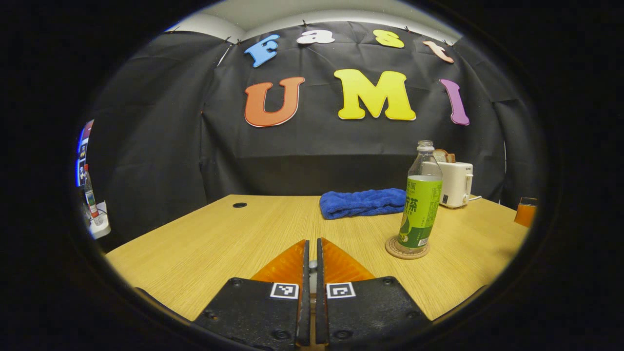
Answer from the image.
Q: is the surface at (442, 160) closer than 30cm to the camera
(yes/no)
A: No.
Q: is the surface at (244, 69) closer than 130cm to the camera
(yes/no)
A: Yes.
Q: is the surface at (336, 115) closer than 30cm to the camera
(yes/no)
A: No.
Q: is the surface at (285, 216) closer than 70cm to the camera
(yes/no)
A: Yes.
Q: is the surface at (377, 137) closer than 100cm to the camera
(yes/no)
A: Yes.
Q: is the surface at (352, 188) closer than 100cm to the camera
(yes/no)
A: Yes.
